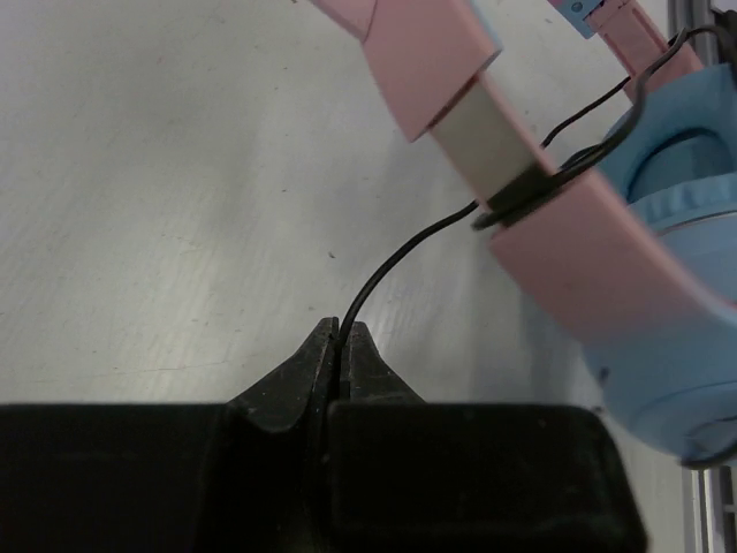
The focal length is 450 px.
<question>Quick one: the spot at (656,287) or the spot at (461,237), which is farther out from the camera?</question>
<answer>spot at (461,237)</answer>
<question>What's the z-distance of the spot at (636,285) from the camera? (in centimetres) Digits only.</question>
<answer>9.4</answer>
<question>Let me check the distance from the spot at (392,333) to the spot at (477,380). (in centimetres) Digits only.</question>
<answer>4.4</answer>
<question>Is the spot at (22,157) more in the foreground than the spot at (563,196)?</question>
<answer>Nope.</answer>
